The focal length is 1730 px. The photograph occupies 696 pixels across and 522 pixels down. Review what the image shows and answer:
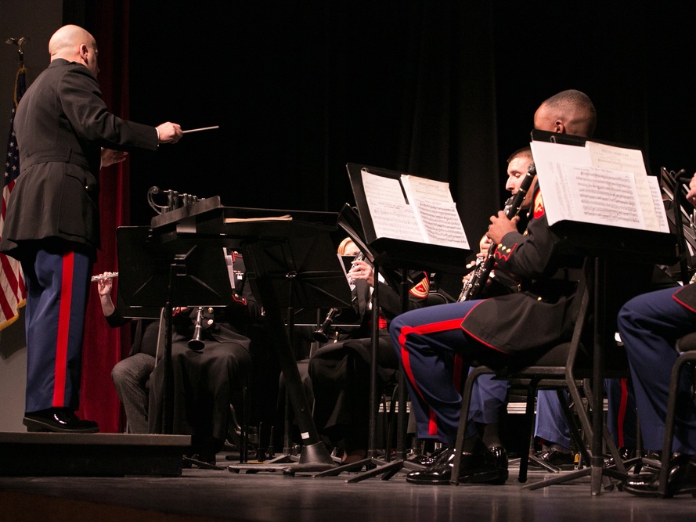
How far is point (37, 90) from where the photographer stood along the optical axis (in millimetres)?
7227

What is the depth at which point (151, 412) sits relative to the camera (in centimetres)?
862

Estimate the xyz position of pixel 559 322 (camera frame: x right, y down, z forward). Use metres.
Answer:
(0.65, 0.19, 5.31)

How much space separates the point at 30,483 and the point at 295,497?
3.62ft

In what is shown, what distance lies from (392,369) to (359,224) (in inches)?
67.8

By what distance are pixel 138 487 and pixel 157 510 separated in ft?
5.18

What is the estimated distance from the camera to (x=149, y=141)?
7304mm

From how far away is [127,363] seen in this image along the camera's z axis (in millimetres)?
9403

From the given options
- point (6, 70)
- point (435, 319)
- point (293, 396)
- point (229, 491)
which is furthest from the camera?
point (6, 70)

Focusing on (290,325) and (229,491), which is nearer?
(229,491)

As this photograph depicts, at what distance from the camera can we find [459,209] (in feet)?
38.3

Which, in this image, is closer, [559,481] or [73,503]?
[73,503]

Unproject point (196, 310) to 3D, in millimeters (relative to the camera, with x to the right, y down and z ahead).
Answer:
(-839, 272, 9542)

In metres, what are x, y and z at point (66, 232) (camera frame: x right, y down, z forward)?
(-1.11, -0.11, 6.84)

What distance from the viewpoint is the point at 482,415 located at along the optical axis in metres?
6.94

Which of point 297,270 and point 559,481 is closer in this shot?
point 559,481

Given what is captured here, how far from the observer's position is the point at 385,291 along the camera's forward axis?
877 cm

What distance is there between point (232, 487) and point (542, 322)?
108 centimetres

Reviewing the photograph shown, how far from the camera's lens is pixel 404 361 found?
238 inches

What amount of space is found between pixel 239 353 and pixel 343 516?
225 inches

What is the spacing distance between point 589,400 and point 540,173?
914mm

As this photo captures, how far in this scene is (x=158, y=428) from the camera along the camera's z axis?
8409 mm

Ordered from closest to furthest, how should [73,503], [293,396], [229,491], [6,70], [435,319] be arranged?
[73,503] < [229,491] < [435,319] < [293,396] < [6,70]
